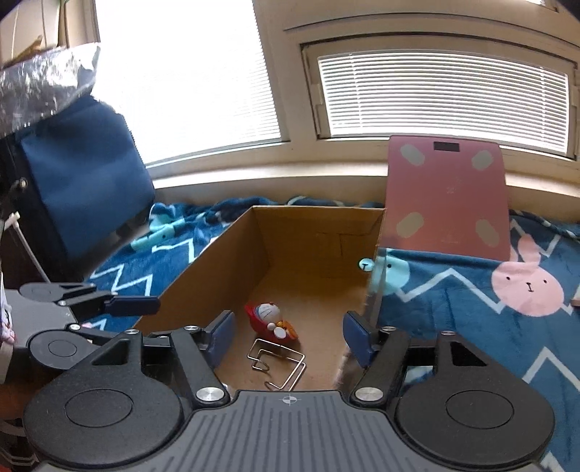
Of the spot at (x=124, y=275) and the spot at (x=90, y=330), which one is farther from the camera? The spot at (x=124, y=275).
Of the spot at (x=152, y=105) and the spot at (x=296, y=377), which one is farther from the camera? The spot at (x=152, y=105).
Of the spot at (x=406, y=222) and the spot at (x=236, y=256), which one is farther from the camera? The spot at (x=406, y=222).
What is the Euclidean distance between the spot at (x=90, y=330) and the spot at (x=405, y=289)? 15.6 inches.
